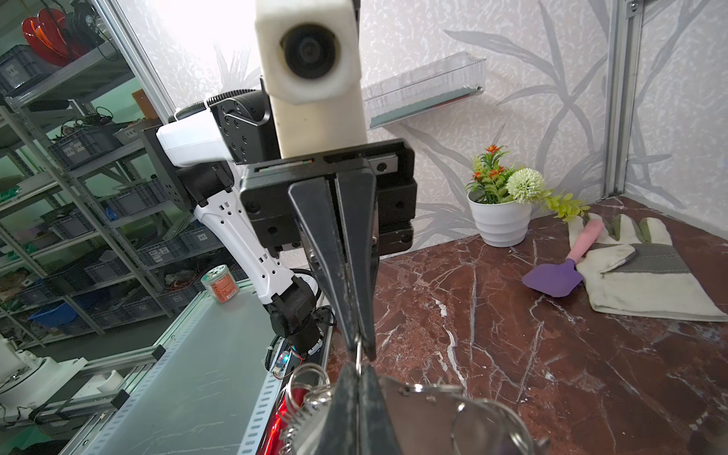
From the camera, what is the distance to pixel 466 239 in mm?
668

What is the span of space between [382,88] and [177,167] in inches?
17.94

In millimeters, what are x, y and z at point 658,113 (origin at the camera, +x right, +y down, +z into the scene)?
(615, -219, 519)

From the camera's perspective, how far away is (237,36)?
593 mm

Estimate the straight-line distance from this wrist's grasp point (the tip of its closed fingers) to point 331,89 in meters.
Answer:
0.102

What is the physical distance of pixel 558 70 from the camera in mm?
575

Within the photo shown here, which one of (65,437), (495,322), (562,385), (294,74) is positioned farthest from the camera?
(65,437)

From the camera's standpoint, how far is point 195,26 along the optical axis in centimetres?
59.0

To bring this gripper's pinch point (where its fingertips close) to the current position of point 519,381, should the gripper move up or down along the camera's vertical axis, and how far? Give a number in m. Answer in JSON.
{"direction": "down", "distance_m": 0.147}

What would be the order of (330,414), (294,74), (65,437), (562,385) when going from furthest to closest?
(65,437)
(562,385)
(294,74)
(330,414)

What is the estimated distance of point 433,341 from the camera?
0.455m

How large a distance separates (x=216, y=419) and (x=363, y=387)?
0.543 m

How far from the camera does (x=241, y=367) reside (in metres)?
0.557

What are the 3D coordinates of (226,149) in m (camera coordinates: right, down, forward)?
(-0.132, -0.078, 0.265)

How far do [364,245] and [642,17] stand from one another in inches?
30.72

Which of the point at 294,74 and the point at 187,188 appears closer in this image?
the point at 294,74

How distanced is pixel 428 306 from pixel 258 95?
458 mm

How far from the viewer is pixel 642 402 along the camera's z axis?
0.296 m

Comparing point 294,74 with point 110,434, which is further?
point 110,434

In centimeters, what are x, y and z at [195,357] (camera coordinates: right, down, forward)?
(-39.6, 29.9, 63.7)

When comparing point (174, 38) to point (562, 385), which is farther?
point (174, 38)

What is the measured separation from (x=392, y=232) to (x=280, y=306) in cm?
33.5

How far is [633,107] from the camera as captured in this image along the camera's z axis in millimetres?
562

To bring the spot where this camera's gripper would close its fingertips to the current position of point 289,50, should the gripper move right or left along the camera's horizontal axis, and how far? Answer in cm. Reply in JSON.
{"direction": "left", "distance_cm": 2.2}

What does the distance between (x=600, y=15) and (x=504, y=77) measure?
193 mm

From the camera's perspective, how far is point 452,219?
74.2 centimetres

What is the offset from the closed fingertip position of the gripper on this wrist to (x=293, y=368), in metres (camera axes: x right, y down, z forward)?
(-0.116, 0.201, 0.400)
